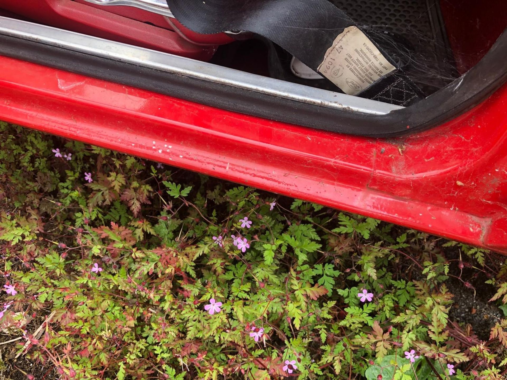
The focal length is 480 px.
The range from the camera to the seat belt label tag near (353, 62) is 42.1 cm.
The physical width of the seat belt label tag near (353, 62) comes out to 5.5 cm.
